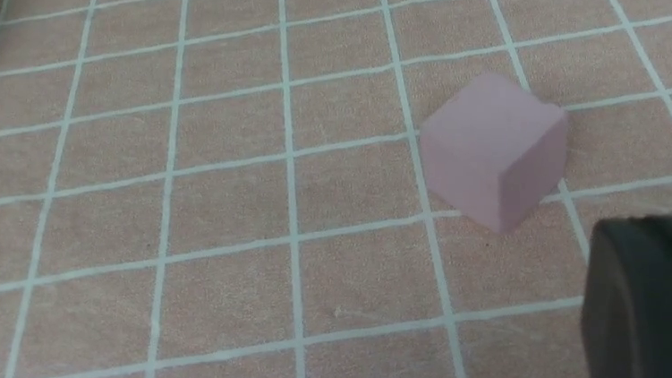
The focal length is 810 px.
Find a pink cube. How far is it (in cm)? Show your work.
Position in the image: (494, 134)
Edge pixels: (438, 109), (553, 189)
Apparent size = sqrt((553 - 438)**2 + (189 - 109)**2) = 140 px
Actual size ~ 4.9 cm
Distance = focal length * actual size / apparent size = 810 * 4.9 / 140 = 28.4 cm
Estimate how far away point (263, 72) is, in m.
0.353
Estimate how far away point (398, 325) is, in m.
0.256
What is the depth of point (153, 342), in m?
0.266
